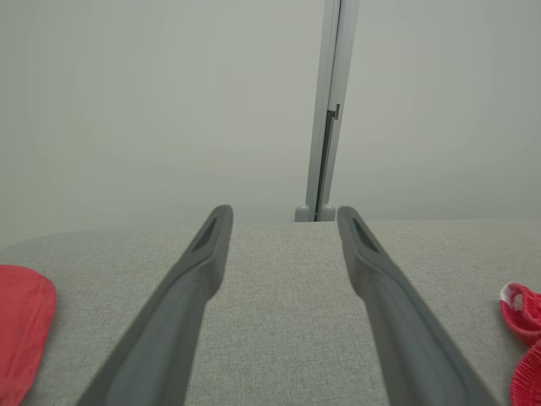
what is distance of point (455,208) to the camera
The depth is 76.2 cm.

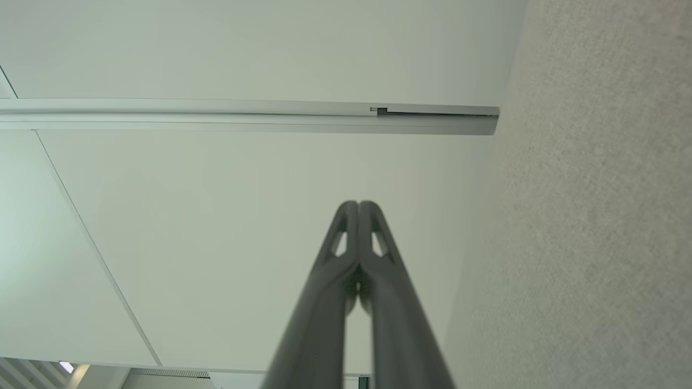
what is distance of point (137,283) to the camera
The depth is 107.8 cm.

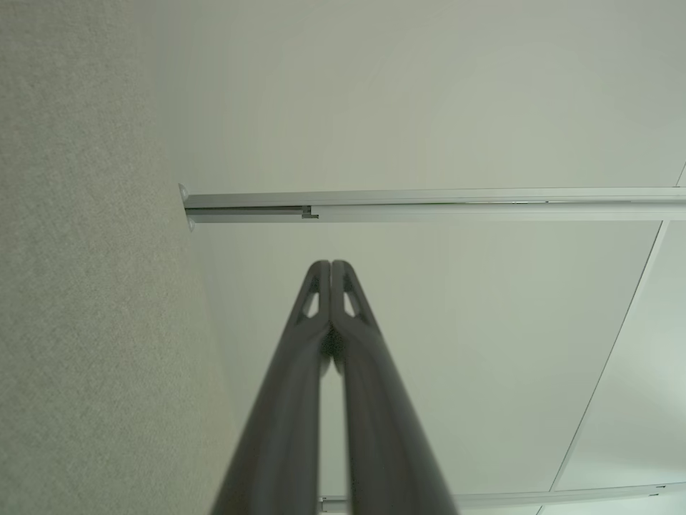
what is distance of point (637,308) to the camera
The depth is 85.4 cm.

